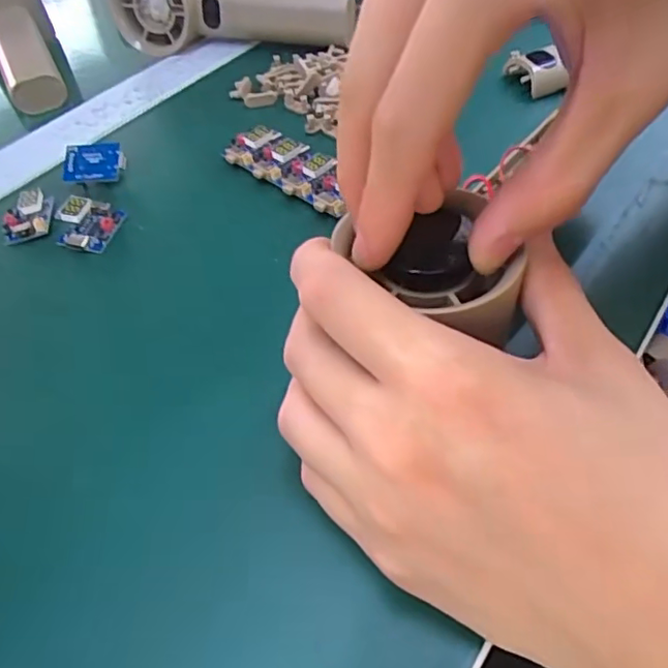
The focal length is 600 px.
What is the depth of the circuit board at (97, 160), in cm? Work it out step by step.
Endpoints: (63, 163), (125, 161)
Real span ≈ 3.2 cm
Span in the image = sqrt((125 - 63)^2 + (163 - 161)^2) = 62 px
Distance = focal length * real span / span in the image = 600 * 3.2 / 62 = 31.0 cm
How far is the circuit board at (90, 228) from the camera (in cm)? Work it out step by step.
Endpoints: (56, 215), (118, 230)
Real span ≈ 3.0 cm
Span in the image = sqrt((118 - 56)^2 + (230 - 215)^2) = 64 px
Distance = focal length * real span / span in the image = 600 * 3.0 / 64 = 28.1 cm
